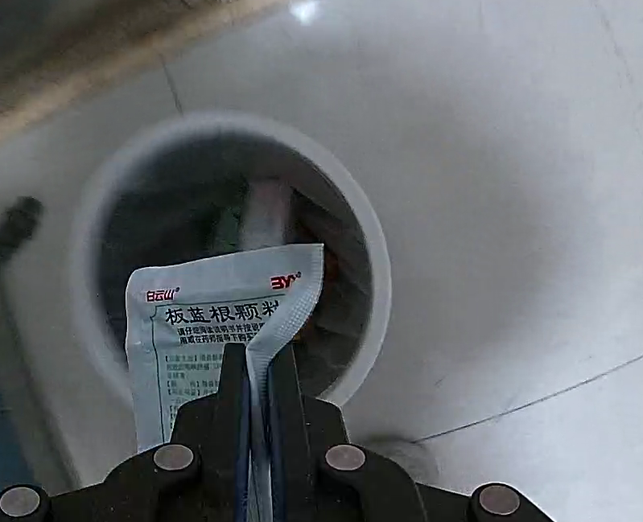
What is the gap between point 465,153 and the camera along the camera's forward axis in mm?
571

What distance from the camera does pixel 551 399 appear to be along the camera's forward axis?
1.901 ft

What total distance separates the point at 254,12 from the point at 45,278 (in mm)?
478

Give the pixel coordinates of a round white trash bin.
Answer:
(369, 248)

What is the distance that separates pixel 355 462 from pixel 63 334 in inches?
26.82

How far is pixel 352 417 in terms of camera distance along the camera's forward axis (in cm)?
61.0

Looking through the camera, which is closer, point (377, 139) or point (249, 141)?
point (249, 141)

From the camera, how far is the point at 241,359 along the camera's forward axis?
4.55 inches

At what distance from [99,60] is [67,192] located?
19.5 centimetres

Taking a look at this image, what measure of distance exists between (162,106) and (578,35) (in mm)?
560

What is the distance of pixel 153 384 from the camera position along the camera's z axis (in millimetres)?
128

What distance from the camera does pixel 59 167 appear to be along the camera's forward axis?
2.085ft

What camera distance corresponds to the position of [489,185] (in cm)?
57.0

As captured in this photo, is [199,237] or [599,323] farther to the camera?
[599,323]

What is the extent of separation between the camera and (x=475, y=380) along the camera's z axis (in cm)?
58.9

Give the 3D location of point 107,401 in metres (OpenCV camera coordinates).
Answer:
(-0.298, 0.205, 0.644)

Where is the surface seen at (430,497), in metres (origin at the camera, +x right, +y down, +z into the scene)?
(0.020, 0.041, 0.078)
